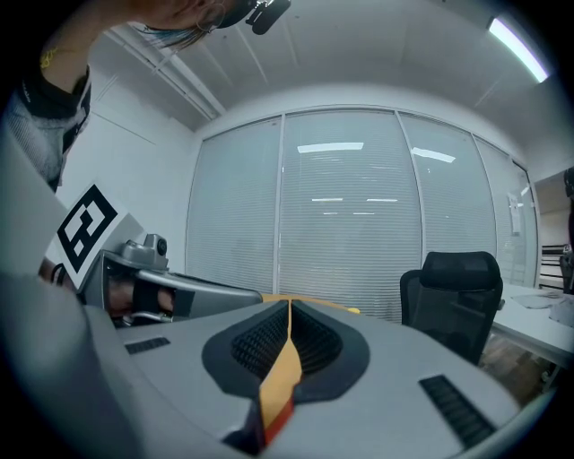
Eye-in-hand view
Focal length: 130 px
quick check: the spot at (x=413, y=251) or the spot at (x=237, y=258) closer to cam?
The spot at (x=413, y=251).
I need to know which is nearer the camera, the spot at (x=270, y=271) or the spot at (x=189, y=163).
The spot at (x=270, y=271).
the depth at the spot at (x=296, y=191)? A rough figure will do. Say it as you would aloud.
One hundred one centimetres.
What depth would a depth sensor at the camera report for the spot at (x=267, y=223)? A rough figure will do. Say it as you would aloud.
One hundred five centimetres.
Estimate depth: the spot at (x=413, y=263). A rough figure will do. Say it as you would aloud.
Seventy-five centimetres.
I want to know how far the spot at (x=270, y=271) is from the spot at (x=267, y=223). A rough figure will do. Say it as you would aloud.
Thirty-seven centimetres.
